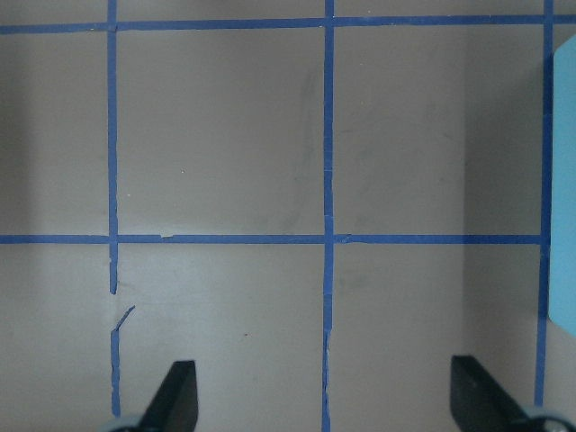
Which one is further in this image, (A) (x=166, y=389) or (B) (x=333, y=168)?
(B) (x=333, y=168)

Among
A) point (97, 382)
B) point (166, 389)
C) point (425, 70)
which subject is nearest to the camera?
point (166, 389)

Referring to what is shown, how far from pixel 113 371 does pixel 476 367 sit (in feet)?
1.530

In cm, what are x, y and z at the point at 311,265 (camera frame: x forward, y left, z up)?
(47.5, -2.5, -5.7)

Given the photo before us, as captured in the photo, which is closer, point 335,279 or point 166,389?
point 166,389

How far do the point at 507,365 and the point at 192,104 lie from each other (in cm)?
46.2

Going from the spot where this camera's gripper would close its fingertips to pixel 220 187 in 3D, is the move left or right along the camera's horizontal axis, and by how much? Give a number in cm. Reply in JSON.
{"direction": "left", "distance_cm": 9.0}

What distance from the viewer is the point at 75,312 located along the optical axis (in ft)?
1.606

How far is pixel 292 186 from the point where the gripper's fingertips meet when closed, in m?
0.324

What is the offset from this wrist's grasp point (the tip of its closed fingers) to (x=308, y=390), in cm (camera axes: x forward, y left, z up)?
(32.3, -0.9, -14.3)

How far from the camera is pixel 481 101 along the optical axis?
0.458 meters

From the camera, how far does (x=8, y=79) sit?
0.477 m

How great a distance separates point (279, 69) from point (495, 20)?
0.240m

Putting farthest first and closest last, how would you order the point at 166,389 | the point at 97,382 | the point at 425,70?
the point at 97,382
the point at 425,70
the point at 166,389

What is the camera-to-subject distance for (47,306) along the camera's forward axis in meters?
0.490

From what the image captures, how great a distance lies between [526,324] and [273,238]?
30.0 cm

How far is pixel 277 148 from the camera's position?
1.541ft

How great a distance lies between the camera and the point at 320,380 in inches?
18.98

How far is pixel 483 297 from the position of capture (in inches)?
18.47

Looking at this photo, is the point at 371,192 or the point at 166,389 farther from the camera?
the point at 371,192

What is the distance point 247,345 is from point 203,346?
0.051 metres

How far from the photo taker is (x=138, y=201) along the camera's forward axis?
479mm

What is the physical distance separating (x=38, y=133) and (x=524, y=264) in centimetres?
57.0

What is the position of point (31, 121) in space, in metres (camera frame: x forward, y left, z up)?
(0.479, 0.297, 0.108)

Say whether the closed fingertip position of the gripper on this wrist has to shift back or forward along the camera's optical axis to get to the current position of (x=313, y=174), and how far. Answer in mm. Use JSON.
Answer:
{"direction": "forward", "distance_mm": 309}

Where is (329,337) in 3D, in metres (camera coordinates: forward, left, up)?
(0.479, -0.046, -0.139)

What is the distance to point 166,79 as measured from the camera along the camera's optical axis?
470 mm
